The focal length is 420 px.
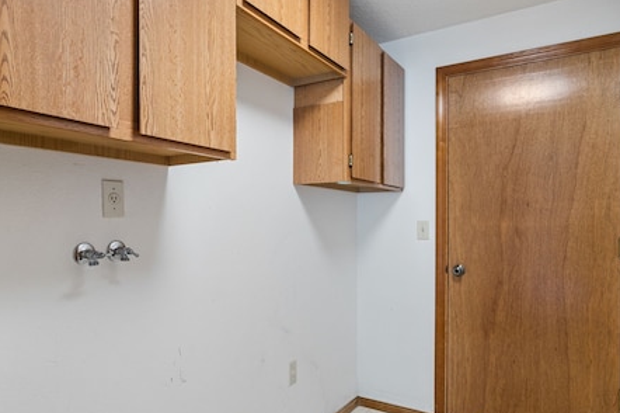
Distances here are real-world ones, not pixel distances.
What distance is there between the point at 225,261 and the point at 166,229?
334 millimetres

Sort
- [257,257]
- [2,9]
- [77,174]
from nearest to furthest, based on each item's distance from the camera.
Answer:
1. [2,9]
2. [77,174]
3. [257,257]

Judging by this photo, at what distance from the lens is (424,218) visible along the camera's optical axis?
2.57 m

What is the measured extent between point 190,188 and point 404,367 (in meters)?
1.81

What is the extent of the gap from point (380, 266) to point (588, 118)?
1.38m

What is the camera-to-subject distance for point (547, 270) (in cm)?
221

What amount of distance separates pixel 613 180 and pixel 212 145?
1.97m

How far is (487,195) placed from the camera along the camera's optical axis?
7.80ft

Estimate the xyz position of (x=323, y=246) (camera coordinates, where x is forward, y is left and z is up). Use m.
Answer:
(2.42, -0.08, -0.23)

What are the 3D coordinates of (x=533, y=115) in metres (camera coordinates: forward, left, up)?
(2.29, -1.20, 0.48)

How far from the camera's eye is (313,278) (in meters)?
2.32

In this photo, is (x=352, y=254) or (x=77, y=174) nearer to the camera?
(x=77, y=174)

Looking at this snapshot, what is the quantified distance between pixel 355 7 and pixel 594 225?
1.67 m

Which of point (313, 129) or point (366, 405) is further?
point (366, 405)

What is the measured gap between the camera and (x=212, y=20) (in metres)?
1.22

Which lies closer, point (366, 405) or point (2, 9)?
point (2, 9)

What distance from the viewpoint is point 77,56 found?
0.89m

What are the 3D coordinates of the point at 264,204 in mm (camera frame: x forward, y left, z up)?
(1949, 210, 6)

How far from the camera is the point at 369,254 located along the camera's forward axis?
9.04 feet

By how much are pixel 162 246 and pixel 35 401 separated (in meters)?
0.56

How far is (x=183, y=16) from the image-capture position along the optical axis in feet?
3.69

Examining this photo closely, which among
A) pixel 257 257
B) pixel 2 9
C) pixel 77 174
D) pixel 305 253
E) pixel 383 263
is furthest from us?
pixel 383 263

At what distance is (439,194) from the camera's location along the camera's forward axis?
8.24ft
